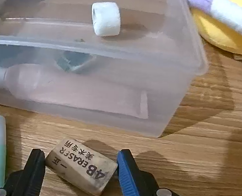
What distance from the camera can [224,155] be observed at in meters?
0.148

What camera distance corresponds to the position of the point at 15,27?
0.795 ft

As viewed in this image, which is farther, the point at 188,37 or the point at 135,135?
the point at 135,135

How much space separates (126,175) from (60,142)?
50 mm

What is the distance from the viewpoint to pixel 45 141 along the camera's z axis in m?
0.140

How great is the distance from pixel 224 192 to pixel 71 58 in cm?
14.1

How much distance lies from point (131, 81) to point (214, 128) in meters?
0.100

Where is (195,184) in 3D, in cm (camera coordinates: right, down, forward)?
(5.6, 6.0, 13.1)

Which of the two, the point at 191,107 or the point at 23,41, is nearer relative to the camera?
the point at 23,41

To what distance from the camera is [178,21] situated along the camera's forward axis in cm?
15.7

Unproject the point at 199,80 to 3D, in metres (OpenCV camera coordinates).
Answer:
(0.082, -0.019, 0.202)

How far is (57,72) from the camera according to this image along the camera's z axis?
0.370 feet

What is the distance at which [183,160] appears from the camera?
5.60 inches

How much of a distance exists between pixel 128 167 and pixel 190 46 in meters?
0.078

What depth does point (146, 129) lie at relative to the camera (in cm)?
14.7

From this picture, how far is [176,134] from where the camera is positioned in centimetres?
15.7

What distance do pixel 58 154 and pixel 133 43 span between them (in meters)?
0.160

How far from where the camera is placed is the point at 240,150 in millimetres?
151

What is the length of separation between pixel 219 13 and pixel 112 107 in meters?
0.135

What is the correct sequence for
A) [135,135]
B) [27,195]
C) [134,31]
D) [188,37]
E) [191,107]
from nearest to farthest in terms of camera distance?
[27,195] → [188,37] → [135,135] → [191,107] → [134,31]

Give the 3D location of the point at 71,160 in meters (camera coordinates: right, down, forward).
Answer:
(-0.028, 0.037, 0.113)

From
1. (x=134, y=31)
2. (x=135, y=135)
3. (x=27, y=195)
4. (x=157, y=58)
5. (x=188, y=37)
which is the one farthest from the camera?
(x=134, y=31)

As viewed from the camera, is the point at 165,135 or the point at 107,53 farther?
the point at 165,135
